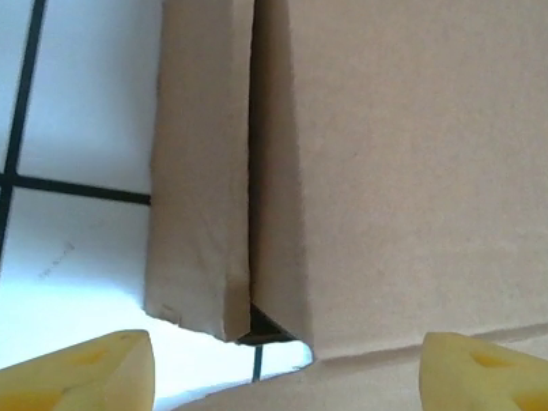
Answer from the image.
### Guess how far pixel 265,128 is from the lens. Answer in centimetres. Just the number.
14.6

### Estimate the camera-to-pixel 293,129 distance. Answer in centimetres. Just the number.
14.1

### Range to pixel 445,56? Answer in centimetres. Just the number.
18.5

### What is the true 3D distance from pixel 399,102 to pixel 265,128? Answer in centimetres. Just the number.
4.7

